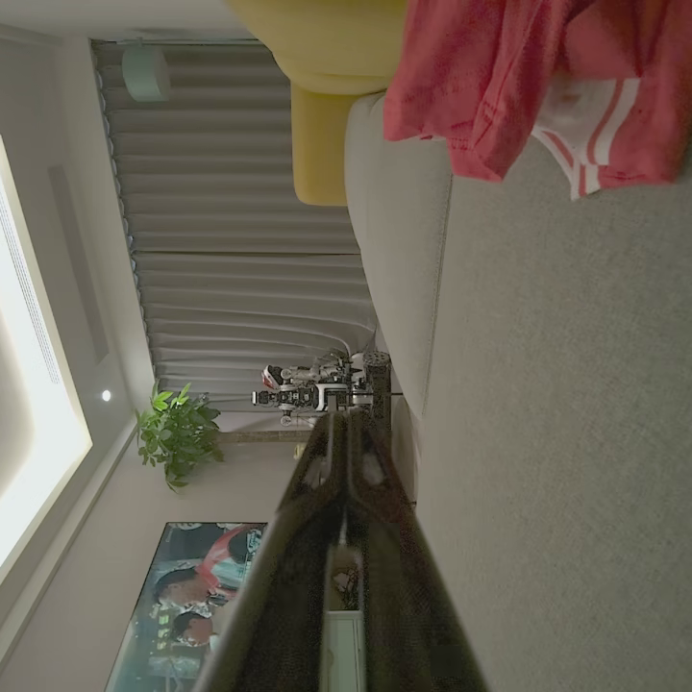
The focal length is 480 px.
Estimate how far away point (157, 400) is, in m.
4.080
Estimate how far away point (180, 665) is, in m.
2.560
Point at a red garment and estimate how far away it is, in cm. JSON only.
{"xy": [489, 49], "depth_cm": 18.3}
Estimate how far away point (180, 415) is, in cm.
394.1
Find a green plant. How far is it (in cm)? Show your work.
Pixel: (178, 426)
Edges: (174, 392), (184, 486)
Size in pixels = √((184 − 174)² + (486 − 392)²) = 95 px
True size ≈ 79.0 cm
Distance = focal length × true size ÷ size in pixels = 480 × 79.0 ÷ 95 = 399.2 cm
